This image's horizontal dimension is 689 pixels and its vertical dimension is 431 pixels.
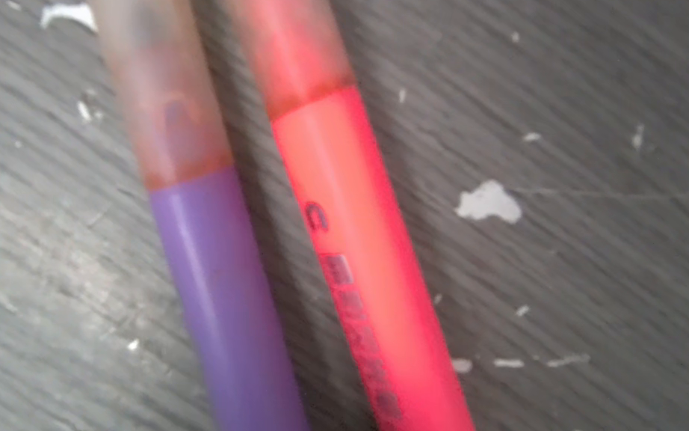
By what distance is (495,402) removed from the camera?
9.8cm

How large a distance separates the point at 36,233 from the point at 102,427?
0.04 m

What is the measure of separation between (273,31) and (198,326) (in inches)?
1.73

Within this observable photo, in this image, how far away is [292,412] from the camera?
0.08 meters

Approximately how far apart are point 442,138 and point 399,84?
1.1 cm

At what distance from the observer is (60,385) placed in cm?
9.0

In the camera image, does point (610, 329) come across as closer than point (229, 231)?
No

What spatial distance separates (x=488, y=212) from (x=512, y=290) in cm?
1.4

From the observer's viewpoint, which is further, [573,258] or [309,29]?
[573,258]

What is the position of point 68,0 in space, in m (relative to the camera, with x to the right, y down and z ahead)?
(-0.047, -0.034, 0.081)

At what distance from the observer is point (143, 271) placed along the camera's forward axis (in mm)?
88

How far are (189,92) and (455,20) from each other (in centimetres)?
4.6

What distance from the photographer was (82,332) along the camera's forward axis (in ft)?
0.29

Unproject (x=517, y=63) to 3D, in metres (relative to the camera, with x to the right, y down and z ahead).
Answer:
(0.029, -0.024, 0.090)

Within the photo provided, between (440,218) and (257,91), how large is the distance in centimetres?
3.9

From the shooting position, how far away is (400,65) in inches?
3.46

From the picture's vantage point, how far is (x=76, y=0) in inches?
3.20

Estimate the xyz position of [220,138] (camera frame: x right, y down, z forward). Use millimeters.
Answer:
(-20, -11, 77)

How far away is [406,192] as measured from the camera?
91 mm

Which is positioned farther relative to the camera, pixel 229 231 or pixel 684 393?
pixel 684 393

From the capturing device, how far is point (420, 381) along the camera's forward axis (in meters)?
0.08
